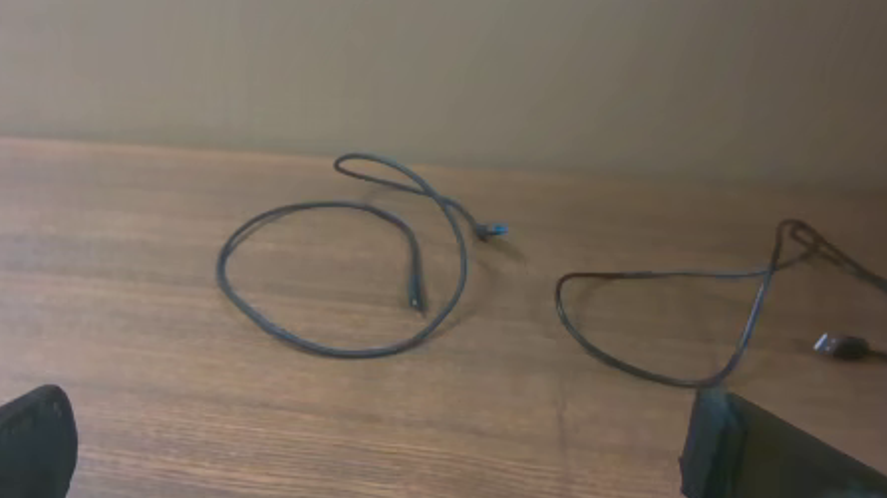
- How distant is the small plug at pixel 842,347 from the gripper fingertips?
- About 410 mm
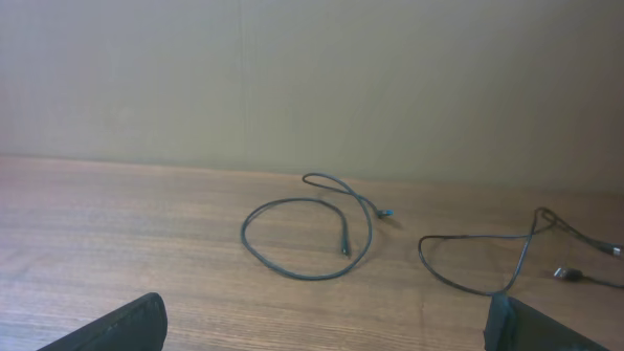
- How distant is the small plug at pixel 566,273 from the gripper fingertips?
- About 412 mm
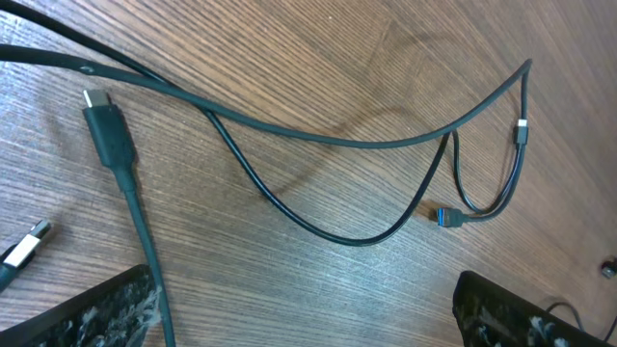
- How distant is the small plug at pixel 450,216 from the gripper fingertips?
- About 174 mm
